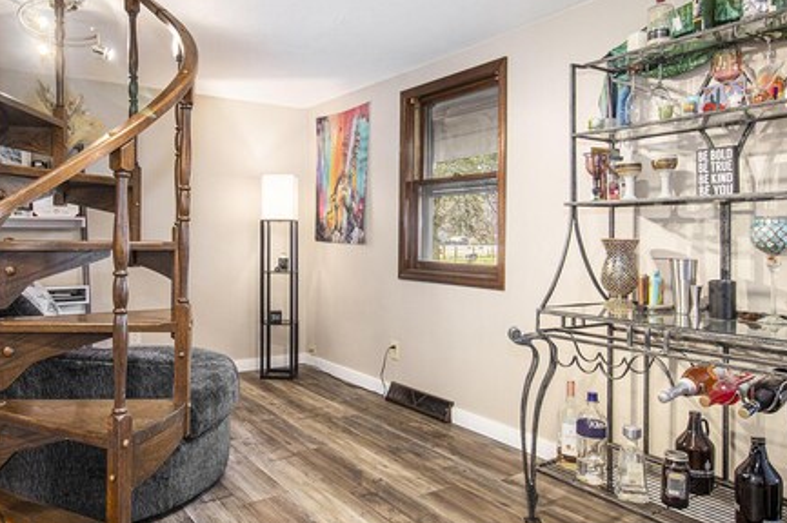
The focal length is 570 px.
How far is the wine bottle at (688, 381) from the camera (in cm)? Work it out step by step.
Opposite edges: (660, 392), (716, 379)
True size: about 19.4 cm
Apparent size = sqrt((716 - 660)^2 + (392 - 379)^2) = 57 px
Depth = focal length * true size / apparent size = 570 * 19.4 / 57 = 194.0 cm
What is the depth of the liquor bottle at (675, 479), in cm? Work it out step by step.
Opposite edges: (677, 449), (675, 509)
True size: about 20.9 cm
Apparent size = sqrt((677 - 675)^2 + (509 - 449)^2) = 60 px
Depth = focal length * true size / apparent size = 570 * 20.9 / 60 = 198.6 cm
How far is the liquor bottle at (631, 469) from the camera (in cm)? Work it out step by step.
Opposite edges: (624, 425), (632, 502)
True size: about 29.2 cm
Apparent size = sqrt((632 - 624)^2 + (502 - 425)^2) = 77 px
Depth = focal length * true size / apparent size = 570 * 29.2 / 77 = 216.2 cm
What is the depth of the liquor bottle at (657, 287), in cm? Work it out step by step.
Opposite edges: (656, 269), (655, 306)
True size: about 14.9 cm
Apparent size = sqrt((656 - 655)^2 + (306 - 269)^2) = 37 px
Depth = focal length * true size / apparent size = 570 * 14.9 / 37 = 229.5 cm
